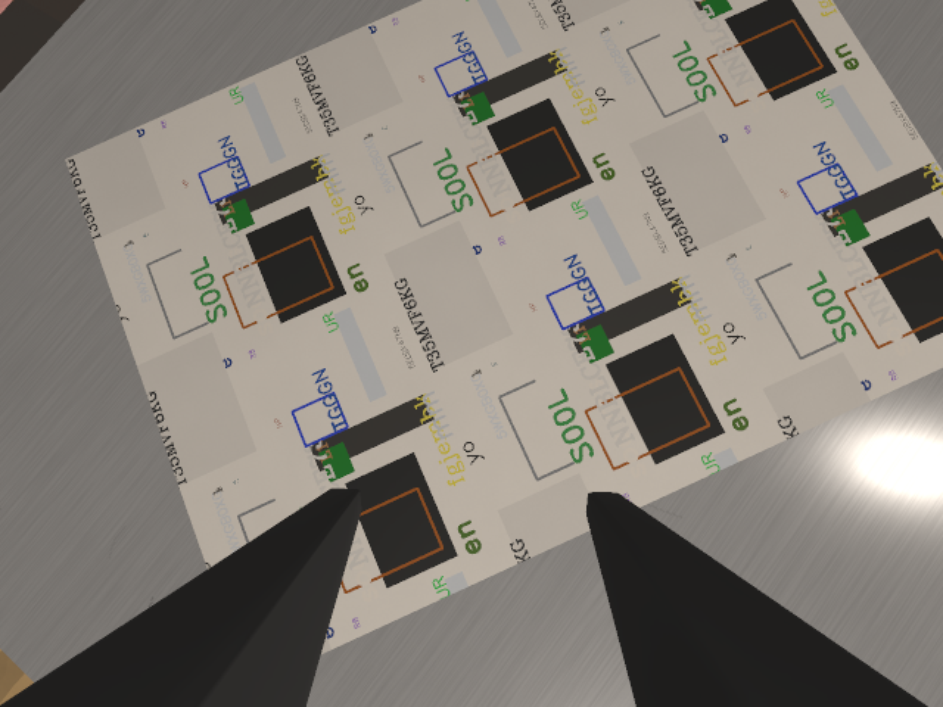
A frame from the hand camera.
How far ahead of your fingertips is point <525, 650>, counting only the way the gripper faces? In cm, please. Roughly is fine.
3 cm
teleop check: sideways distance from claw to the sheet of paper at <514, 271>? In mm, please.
15 mm right
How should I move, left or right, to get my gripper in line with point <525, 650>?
right
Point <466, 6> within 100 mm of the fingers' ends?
no
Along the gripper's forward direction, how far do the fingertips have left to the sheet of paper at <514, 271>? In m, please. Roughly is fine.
0.08 m
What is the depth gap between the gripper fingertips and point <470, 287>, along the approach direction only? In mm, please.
80 mm
